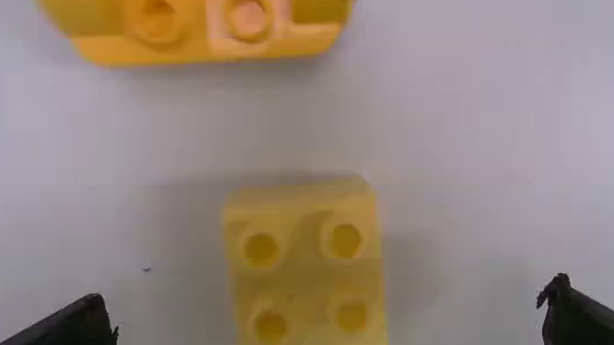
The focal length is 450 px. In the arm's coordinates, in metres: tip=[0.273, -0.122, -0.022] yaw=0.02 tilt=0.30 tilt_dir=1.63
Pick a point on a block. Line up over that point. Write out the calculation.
Block: at (304, 242)
Spot straight below the gripper: (327, 314)
Offset right in the image ≈ -0.005 m
Offset up in the image ≈ 0.017 m
Image right, in the arm's axes = (cos(yaw), sin(yaw)) = (cos(0.02), sin(0.02)) = (1.000, 0.020)
Image up, in the arm's axes = (-sin(yaw), cos(yaw)) = (-0.020, 1.000)
Move = offset right · image right + offset up · image up = -0.005 · (1.000, 0.020) + 0.017 · (-0.020, 1.000) = (-0.005, 0.017) m
Goal = tip + move = (0.273, -0.122) + (-0.005, 0.017) = (0.268, -0.105) m
Distance to move = √((-0.005)² + 0.017²) = 0.018 m
Lined up already (within 0.02 m)? 0.018 < 0.02, so yes
